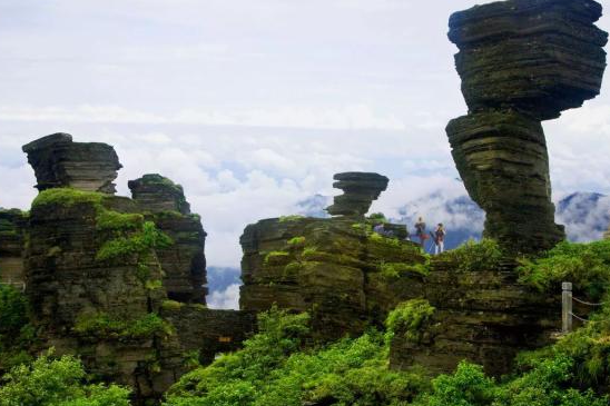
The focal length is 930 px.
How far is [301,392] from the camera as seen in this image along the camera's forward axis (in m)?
29.0

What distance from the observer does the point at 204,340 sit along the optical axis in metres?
46.5

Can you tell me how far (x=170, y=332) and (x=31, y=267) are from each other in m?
6.73

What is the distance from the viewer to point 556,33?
2631 centimetres

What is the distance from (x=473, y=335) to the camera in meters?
25.4

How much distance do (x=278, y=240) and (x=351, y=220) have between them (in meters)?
9.89

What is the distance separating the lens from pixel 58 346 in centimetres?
3962

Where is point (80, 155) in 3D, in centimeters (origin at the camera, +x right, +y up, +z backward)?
(-1115, 238, -4625)

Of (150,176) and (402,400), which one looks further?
(150,176)

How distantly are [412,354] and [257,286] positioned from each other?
19.7m

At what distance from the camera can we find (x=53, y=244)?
40.4m

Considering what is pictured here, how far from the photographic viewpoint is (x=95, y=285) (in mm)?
40092

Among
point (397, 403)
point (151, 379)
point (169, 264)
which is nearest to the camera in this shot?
point (397, 403)

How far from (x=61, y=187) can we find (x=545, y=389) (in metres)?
29.4

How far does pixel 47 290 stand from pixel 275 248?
15262mm

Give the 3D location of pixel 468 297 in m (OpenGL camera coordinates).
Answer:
(4.56, -2.65, -25.81)

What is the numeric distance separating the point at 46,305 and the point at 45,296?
389 mm

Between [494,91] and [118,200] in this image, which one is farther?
[118,200]

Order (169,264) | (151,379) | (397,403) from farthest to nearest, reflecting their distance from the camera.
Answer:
(169,264), (151,379), (397,403)

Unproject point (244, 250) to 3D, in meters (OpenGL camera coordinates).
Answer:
(-3.58, -2.82, -54.64)

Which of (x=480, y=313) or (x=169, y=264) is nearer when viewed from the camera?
(x=480, y=313)

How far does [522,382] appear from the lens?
2277cm

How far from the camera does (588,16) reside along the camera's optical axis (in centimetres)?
2684
